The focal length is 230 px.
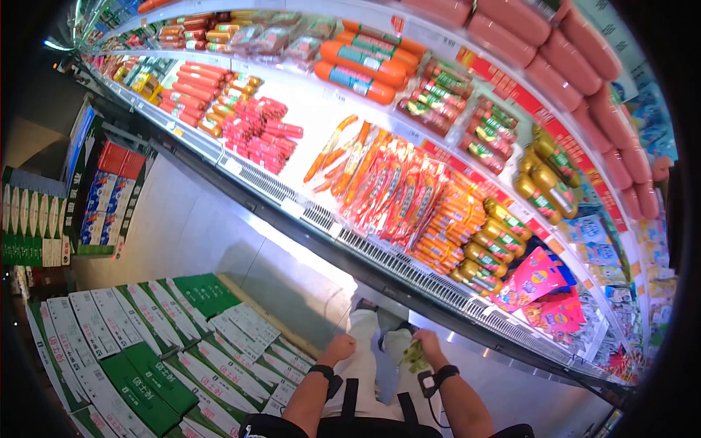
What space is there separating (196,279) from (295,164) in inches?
30.48

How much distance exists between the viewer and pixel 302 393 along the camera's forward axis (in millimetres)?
336

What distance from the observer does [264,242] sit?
3.915 feet

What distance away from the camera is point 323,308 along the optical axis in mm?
1161

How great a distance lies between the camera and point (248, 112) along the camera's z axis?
0.745 meters

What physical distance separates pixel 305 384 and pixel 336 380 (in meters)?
0.108

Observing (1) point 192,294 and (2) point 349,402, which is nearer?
(2) point 349,402

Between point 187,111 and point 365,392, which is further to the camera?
point 187,111

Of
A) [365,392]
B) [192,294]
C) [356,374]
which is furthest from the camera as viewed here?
[192,294]

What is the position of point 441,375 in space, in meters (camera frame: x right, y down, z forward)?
(0.239, 0.373, 0.397)

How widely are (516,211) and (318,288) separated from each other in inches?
39.22

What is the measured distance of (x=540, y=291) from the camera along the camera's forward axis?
0.604 meters

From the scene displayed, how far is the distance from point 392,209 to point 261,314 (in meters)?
0.895

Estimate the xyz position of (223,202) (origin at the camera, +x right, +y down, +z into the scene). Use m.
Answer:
(-0.711, -0.093, 1.231)

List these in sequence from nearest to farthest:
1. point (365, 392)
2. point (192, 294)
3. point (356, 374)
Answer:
point (365, 392), point (356, 374), point (192, 294)

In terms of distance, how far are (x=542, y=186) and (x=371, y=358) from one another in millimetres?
725

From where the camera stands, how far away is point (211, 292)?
953 millimetres

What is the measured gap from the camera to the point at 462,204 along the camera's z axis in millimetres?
633

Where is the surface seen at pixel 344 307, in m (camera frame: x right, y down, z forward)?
(0.020, 0.494, 1.176)

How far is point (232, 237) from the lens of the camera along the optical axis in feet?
4.042

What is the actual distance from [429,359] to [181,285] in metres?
1.038

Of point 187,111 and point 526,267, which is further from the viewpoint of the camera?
point 187,111

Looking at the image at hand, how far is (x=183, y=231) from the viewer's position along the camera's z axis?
1.345m
